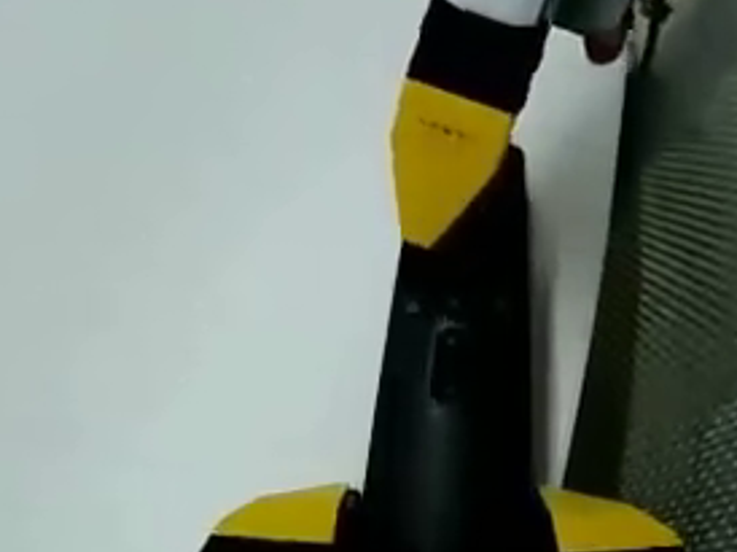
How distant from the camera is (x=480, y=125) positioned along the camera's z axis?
0.118m

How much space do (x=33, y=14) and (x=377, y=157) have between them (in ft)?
1.196

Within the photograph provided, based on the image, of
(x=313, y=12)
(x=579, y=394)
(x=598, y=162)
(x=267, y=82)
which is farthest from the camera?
(x=313, y=12)

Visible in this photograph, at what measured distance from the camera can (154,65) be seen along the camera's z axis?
282 millimetres

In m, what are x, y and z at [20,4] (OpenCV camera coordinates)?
(-0.327, -0.227, 0.402)

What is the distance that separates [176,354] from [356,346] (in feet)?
0.187

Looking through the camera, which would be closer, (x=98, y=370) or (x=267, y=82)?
(x=98, y=370)

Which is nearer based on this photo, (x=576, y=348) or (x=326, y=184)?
(x=576, y=348)

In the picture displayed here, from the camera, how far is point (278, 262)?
0.615ft

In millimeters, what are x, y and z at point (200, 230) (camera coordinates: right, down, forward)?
(-61, -15, 201)

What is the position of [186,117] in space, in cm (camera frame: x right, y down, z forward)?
(-8.5, -7.0, 24.7)

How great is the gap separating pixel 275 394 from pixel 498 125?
0.312 feet

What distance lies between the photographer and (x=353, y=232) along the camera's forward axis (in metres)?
0.191

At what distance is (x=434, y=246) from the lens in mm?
148

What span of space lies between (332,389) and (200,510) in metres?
0.051

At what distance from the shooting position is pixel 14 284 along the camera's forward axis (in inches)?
7.70

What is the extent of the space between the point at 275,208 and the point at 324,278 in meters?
0.038

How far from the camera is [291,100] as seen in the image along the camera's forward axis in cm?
24.4

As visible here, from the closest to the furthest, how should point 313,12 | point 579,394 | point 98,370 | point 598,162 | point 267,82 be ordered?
1. point 579,394
2. point 98,370
3. point 598,162
4. point 267,82
5. point 313,12

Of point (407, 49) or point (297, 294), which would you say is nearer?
point (297, 294)

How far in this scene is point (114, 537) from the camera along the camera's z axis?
0.135 meters

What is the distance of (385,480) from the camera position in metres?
0.114

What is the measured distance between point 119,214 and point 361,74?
125 mm
